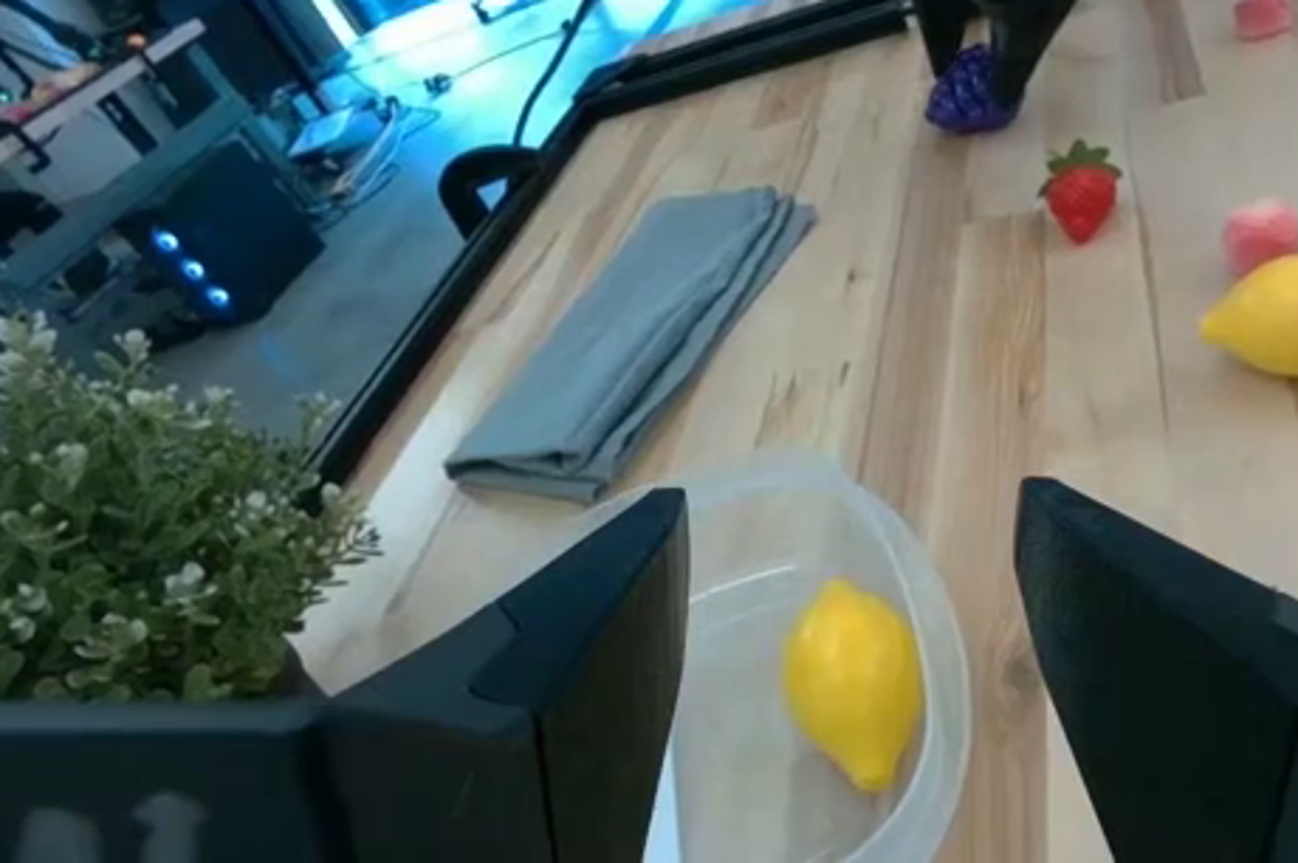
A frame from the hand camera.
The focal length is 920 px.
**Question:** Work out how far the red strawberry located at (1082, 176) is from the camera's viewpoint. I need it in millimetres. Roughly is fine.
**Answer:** 438

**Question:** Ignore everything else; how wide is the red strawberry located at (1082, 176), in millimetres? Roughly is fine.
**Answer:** 37

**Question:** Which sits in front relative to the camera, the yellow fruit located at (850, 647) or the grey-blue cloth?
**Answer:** yellow fruit

